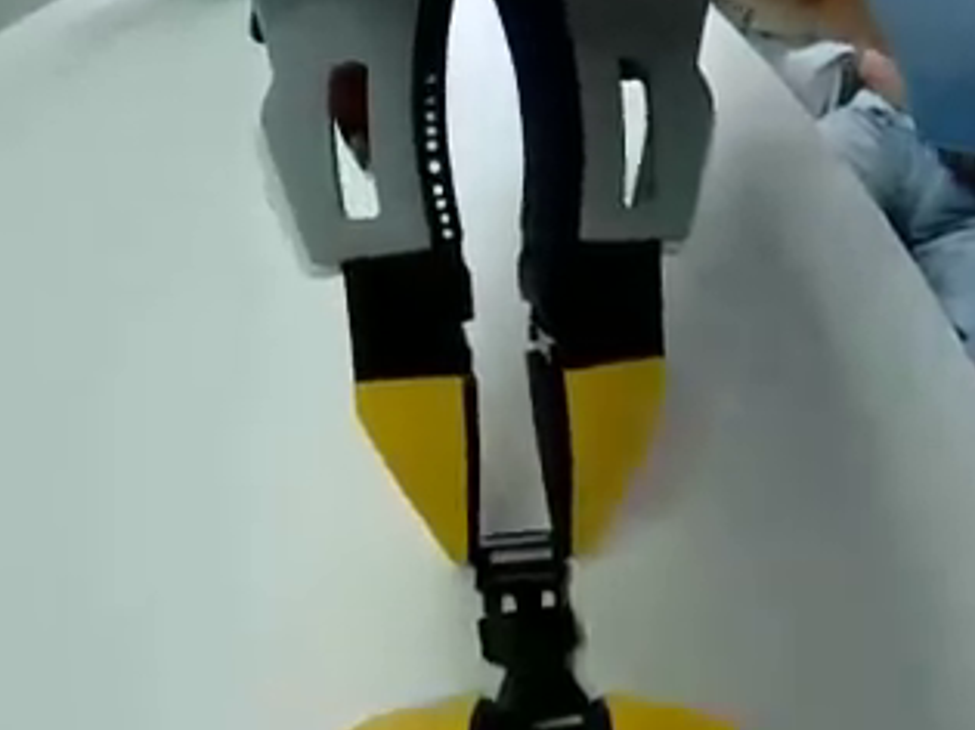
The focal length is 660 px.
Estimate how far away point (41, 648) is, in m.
0.125
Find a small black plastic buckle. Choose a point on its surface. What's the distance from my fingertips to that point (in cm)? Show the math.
Where the fingertips would meet: at (509, 647), depth ≈ 12.4 cm
Small black plastic buckle: at (530, 638), depth ≈ 12.9 cm
Ahead = object depth - fingertip depth = 12.9 - 12.4 = 0.5 cm
Right of the fingertips ≈ 0.4 cm
Down from the fingertips ≈ 0.0 cm
Straight-line distance = √(ahead² + right² + down²) = √(0.5² + 0.4² + 0.0²) = 0.6 cm
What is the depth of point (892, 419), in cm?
17.8
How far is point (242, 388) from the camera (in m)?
0.184
